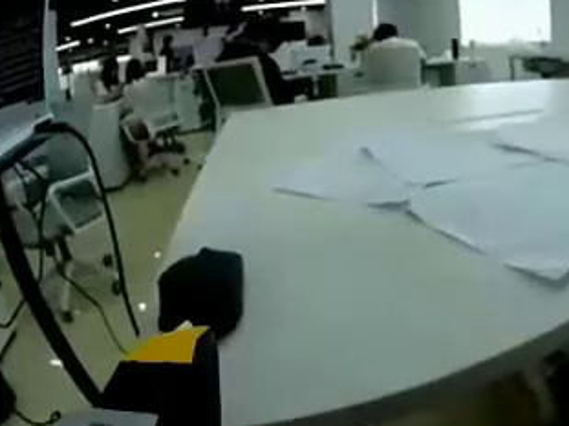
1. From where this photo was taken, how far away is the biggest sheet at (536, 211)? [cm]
30.6
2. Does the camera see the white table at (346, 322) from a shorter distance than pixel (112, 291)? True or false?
True.
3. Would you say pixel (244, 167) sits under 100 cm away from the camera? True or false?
True.
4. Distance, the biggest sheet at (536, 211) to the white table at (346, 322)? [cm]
21.9
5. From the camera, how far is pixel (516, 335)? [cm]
18.5
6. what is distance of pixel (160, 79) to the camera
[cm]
363.1
